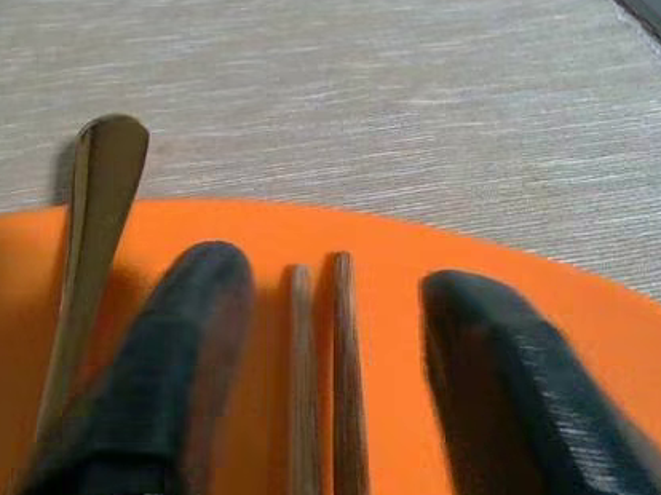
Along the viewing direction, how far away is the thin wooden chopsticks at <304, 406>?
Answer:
Somewhere near 5.2 in.
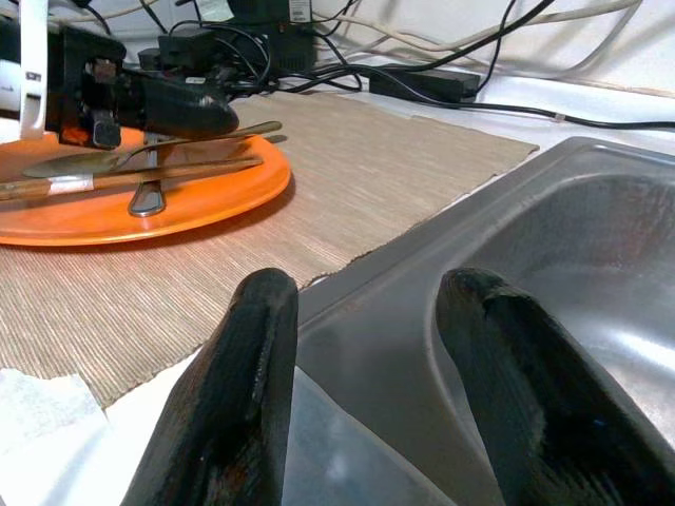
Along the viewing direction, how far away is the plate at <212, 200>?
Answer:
Somewhere near 10.5 in.
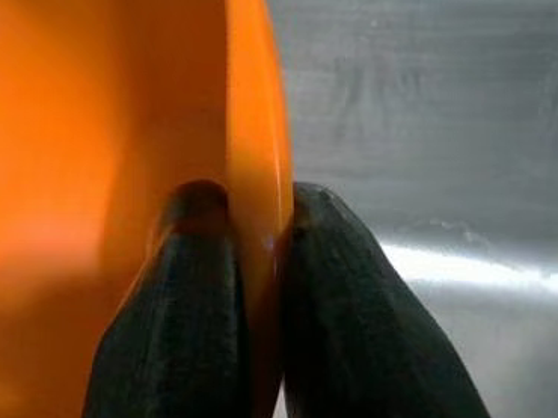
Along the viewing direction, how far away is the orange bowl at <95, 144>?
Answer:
Somewhere near 7.3 in.
